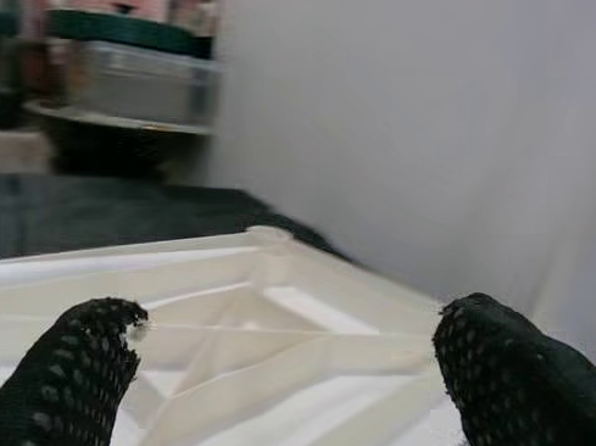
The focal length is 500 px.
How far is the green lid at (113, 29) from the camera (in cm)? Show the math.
True span ~ 27.6 cm
Edge pixels: (47, 20), (192, 40)
Span in pixels = sqrt((192 - 47)**2 + (40 - 20)**2) = 146 px
Depth = focal length * true span / span in pixels = 500 * 27.6 / 146 = 94.5 cm
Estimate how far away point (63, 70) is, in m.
1.085
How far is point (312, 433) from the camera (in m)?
0.294
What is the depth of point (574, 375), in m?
0.068
